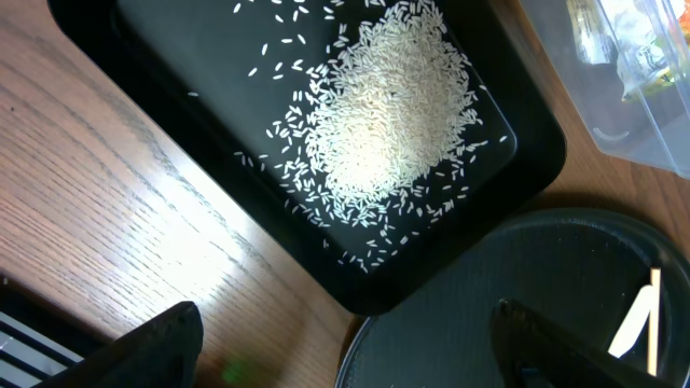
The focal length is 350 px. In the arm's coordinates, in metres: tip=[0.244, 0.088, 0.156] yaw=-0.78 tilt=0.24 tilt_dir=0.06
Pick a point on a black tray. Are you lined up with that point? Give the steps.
Black tray: pixel (170, 46)
Where the gripper would land: (310, 178)
Offset right in the image ≈ -0.086 m
Offset up in the image ≈ 0.087 m
Image right, in the arm's axes = (cos(yaw), sin(yaw)) = (cos(-0.78), sin(-0.78)) = (0.711, -0.703)
Image up, in the arm's axes = (-sin(yaw), cos(yaw)) = (0.703, 0.711)
Move = offset right · image right + offset up · image up = -0.086 · (0.711, -0.703) + 0.087 · (0.703, 0.711) = (0.000, 0.122) m
Goal = tip + move = (0.244, 0.088) + (0.000, 0.122) = (0.244, 0.210) m
Length of the move = √(0.000² + 0.122²) = 0.122 m
Lined up (within 0.02 m)? 0.122 ≥ 0.02, so no
